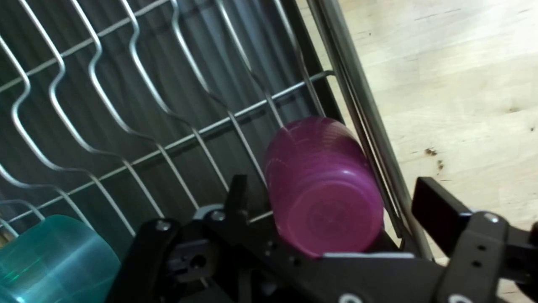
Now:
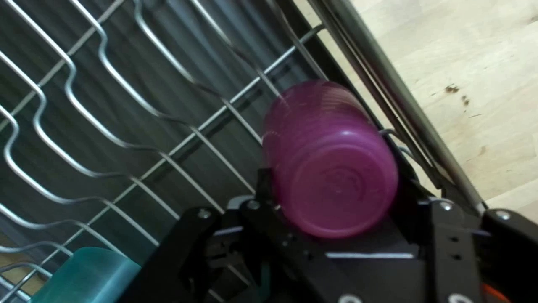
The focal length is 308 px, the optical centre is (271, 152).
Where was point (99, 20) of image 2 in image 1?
[135, 13]
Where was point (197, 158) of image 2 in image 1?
[190, 156]
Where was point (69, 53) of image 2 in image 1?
[98, 34]
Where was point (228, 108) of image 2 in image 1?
[230, 120]
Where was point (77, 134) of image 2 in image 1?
[83, 108]
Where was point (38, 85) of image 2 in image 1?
[61, 55]
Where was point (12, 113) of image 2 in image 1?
[28, 74]
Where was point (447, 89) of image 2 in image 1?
[427, 151]
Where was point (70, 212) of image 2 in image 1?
[55, 178]
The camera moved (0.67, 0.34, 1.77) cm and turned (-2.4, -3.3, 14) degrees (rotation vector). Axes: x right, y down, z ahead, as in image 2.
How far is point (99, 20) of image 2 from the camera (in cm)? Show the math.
In image 1: (135, 13)
Lens distortion: small
With the camera's turn undone = (135, 13) rotated by (2.4, 3.3, -14) degrees = (123, 36)
Disparity in x = 123 − 99 = 24 px
Pixels from centre = 123 − 271 = -148 px
Depth = (focal length × move right − pixels from centre × move ahead) / disparity = (308 × 0.67 − (-148) × 1.77) / 24 = (206.36 − (-261.96)) / 24 = 468.32 / 24 = 19.5 cm
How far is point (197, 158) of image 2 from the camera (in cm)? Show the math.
In image 1: (190, 156)
Lens distortion: small
With the camera's turn undone = (190, 156) rotated by (2.4, 3.3, -14) degrees = (210, 160)
Disparity in x = 210 − 197 = 13 px
Pixels from centre = 210 − 271 = -61 px
Depth = (focal length × move right − pixels from centre × move ahead) / disparity = (308 × 0.67 − (-61) × 1.77) / 13 = (206.36 − (-107.97)) / 13 = 314.33 / 13 = 24.2 cm
